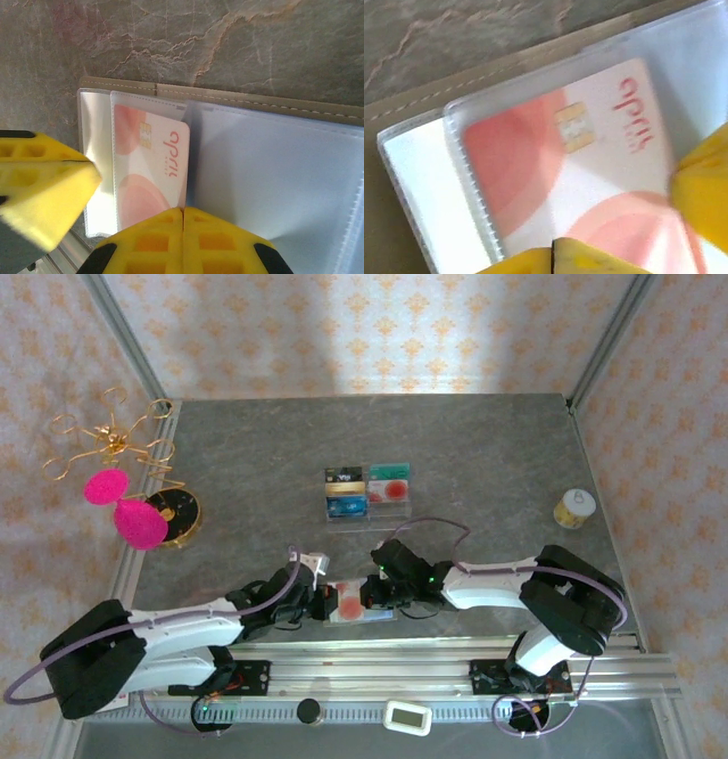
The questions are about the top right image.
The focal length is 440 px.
**tool tip to the pale credit card seen at (571,168), distance please**
2.6 centimetres.

